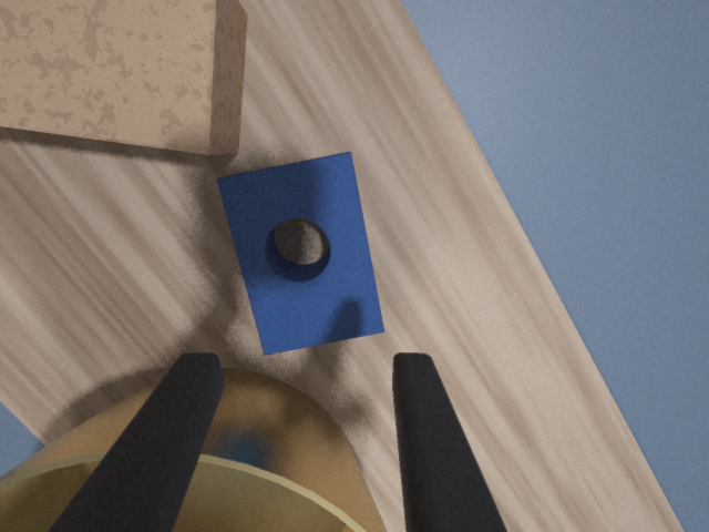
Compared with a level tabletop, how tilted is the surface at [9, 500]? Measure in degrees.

approx. 78°

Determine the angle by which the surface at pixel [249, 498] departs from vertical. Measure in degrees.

approx. 90°

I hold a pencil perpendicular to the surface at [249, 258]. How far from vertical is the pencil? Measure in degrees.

approx. 0°

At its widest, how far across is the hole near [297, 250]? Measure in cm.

approx. 2.1cm

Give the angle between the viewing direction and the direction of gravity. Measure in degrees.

approx. 15°

